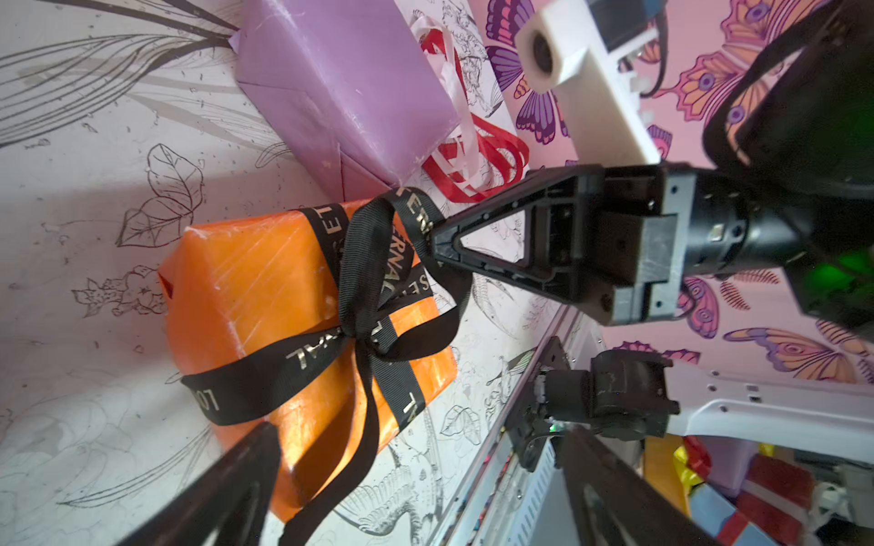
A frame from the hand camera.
<question>How big is the sideways gap from the hand to the black lettered ribbon bow located at 378,294, and which way?
1) 2.3 centimeters to the right 2) 2.3 centimeters to the left</question>
<answer>2</answer>
<question>Which vertical way does the arm shift, in its camera's picture, to aim straight at the lilac box located at 341,81?
1) up 2) down</question>
<answer>1</answer>
<question>How far does the lilac box located at 341,81 sit to either side of the jaws?
1) 5.4 centimeters to the left 2) 5.4 centimeters to the right</question>
<answer>1</answer>
<question>Distance the end effector must still advance to draw even with the lilac box located at 341,81?
1) 17.4 centimeters 2) 10.2 centimeters</question>
<answer>1</answer>
